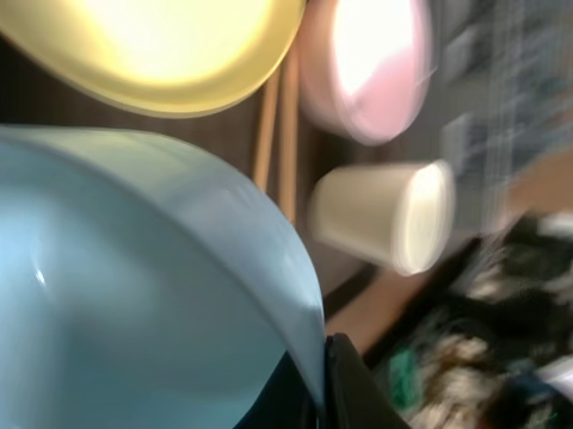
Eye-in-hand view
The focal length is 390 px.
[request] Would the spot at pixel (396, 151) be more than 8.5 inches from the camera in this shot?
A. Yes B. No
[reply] A. Yes
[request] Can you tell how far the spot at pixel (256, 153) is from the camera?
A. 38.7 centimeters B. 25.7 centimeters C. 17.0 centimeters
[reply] B. 25.7 centimeters
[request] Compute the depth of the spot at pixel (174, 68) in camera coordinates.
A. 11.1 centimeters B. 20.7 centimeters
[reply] B. 20.7 centimeters
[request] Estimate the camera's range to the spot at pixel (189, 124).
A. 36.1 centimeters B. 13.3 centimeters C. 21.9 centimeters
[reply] C. 21.9 centimeters
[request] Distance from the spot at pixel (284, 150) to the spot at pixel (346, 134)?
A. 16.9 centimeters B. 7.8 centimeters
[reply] B. 7.8 centimeters
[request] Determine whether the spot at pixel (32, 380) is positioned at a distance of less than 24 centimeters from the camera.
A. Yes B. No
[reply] A. Yes
